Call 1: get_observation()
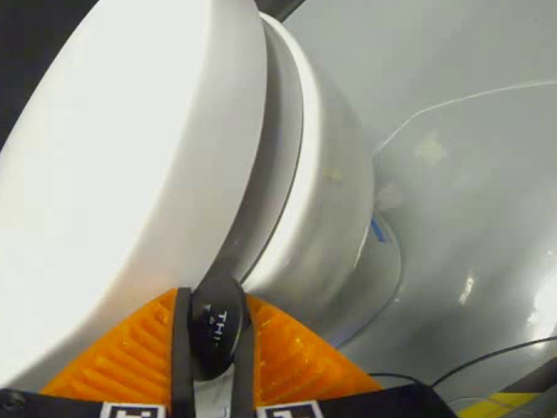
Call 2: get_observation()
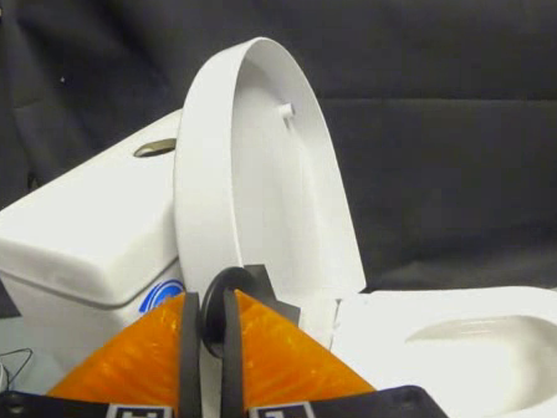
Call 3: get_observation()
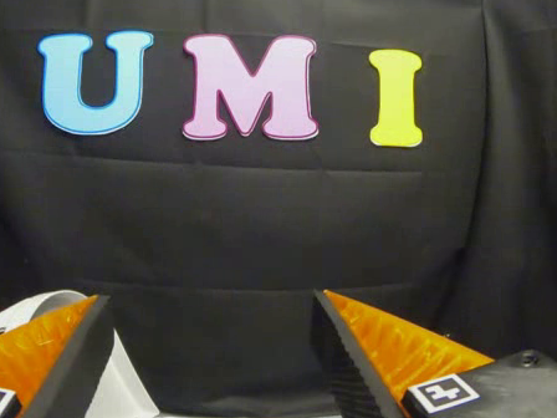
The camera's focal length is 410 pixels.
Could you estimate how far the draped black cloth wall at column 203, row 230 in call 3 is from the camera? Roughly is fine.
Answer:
That's 1014 mm.
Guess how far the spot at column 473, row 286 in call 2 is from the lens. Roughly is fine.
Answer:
The camera is 1024 mm from the spot at column 473, row 286 in call 2.
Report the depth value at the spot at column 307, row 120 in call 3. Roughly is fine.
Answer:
It's roughly 1038 mm from the lens.
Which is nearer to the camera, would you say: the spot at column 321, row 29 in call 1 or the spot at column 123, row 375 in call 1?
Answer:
Going with the spot at column 123, row 375 in call 1.
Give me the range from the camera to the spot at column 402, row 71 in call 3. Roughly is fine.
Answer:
1093 mm.
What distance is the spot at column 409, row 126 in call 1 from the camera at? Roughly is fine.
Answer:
It's about 500 mm away.
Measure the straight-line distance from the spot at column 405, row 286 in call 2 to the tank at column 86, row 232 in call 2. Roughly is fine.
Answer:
Around 984 mm, point to point.
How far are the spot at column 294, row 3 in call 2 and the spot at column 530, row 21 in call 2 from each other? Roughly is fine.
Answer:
Looks like 515 mm.
